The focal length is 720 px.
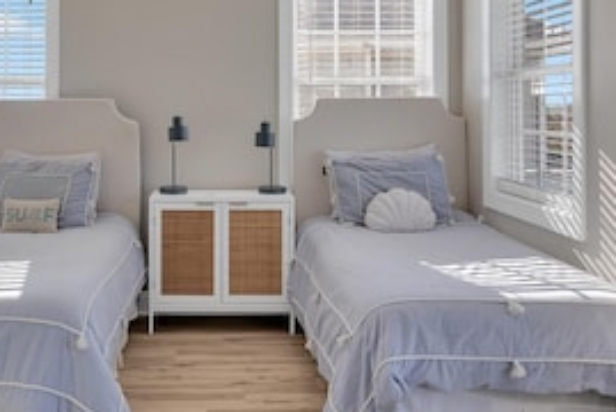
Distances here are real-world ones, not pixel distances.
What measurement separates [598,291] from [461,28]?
2315mm

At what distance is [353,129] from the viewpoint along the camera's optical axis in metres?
4.44

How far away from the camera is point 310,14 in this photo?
4511mm

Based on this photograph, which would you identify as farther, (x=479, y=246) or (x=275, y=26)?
(x=275, y=26)

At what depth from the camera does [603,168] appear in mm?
3122

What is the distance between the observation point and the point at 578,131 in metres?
3.28

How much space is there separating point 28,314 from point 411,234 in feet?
6.72

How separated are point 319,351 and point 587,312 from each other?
1144 mm

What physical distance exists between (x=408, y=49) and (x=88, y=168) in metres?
2.16

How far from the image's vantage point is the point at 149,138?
4.41 m

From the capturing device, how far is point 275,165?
453 centimetres

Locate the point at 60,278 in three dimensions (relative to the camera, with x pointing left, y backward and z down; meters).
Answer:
(0.93, -2.68, 0.27)

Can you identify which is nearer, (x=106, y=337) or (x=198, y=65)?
(x=106, y=337)

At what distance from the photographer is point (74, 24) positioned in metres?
4.23

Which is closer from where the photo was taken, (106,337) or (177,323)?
(106,337)

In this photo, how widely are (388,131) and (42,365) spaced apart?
2.68 metres

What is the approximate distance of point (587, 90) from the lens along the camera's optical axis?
10.5ft

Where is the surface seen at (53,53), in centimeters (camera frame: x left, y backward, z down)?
(157, -424, -94)

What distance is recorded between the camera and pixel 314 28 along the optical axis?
4.53m

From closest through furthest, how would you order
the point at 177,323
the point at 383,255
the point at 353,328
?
1. the point at 353,328
2. the point at 383,255
3. the point at 177,323

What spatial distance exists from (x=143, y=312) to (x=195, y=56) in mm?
1575

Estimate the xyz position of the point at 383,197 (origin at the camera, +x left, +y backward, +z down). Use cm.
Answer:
(-38, -395, -6)

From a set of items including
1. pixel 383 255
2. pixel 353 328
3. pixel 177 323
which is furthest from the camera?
pixel 177 323
